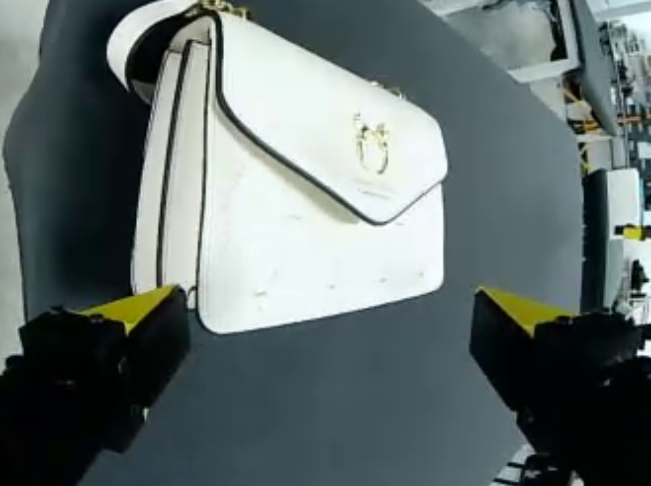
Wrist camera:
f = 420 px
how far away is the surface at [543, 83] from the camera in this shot 3.51 m
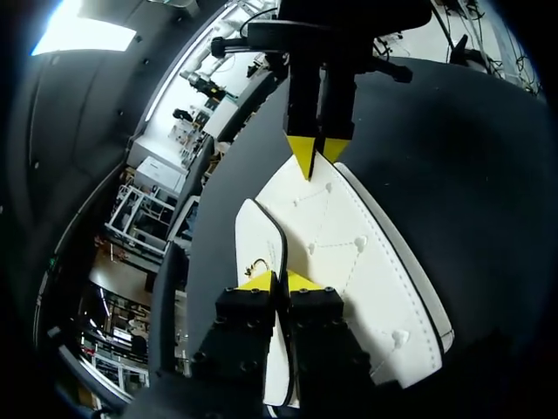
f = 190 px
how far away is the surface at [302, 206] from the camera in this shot 0.15 m
